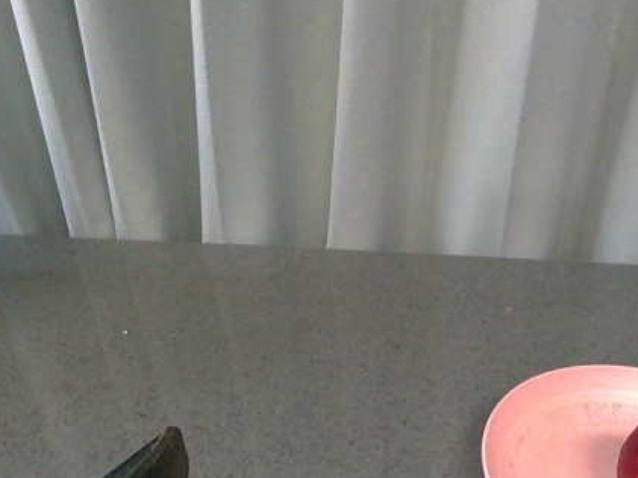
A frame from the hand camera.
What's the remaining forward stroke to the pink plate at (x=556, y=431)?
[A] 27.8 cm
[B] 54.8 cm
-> A
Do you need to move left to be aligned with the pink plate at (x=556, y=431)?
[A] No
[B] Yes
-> A
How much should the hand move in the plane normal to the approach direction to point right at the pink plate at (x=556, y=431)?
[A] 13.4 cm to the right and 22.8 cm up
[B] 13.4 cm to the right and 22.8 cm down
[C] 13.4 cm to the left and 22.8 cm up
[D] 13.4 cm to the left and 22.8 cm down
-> B
